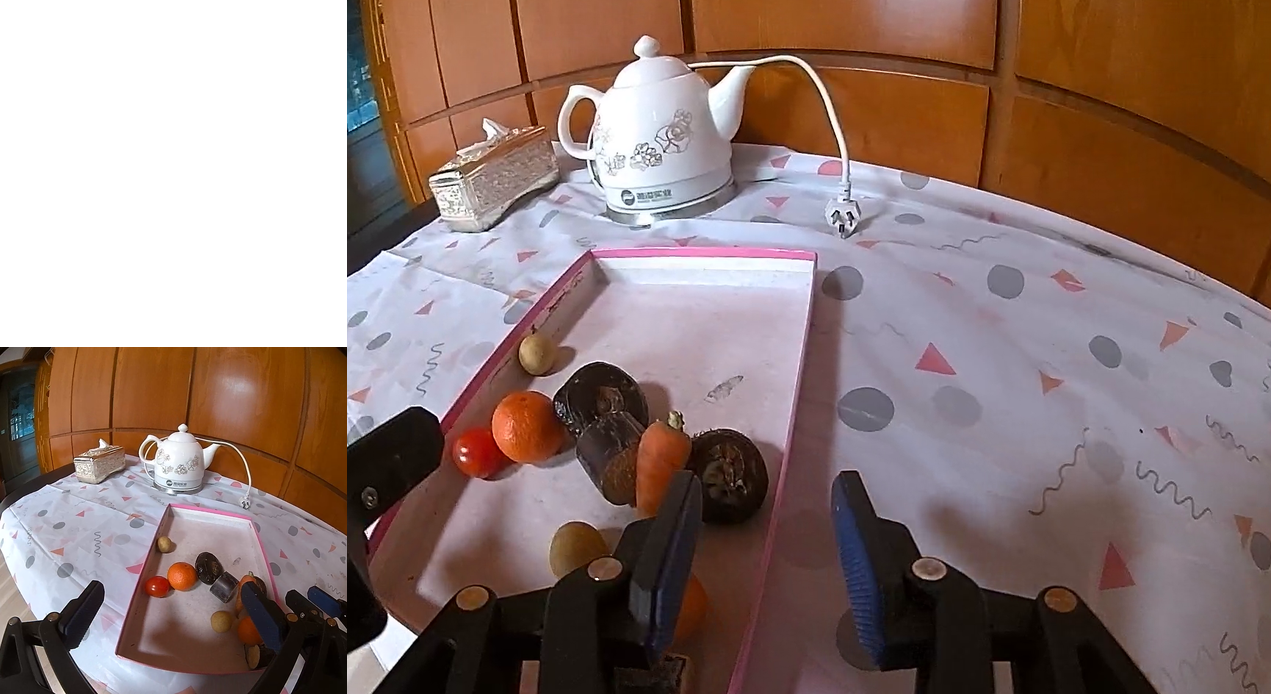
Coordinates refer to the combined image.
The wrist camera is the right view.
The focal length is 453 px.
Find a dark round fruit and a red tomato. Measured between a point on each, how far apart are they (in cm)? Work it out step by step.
Dark round fruit: at (733, 486), depth ≈ 17.9 cm
Red tomato: at (479, 451), depth ≈ 19.6 cm
Gap across the image ≈ 13.4 cm
Depth gap = 19.6 - 17.9 = 1.7 cm
Straight-line distance = √(gap across the image² + depth gap²) = √(13.4² + 1.7²) = 13.5 cm
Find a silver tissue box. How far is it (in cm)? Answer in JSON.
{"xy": [493, 179], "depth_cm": 48.4}
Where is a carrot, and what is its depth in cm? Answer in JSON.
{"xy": [662, 459], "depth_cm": 16.7}
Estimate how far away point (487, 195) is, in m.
0.485
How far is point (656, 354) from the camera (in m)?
0.277
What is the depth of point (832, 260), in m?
0.329
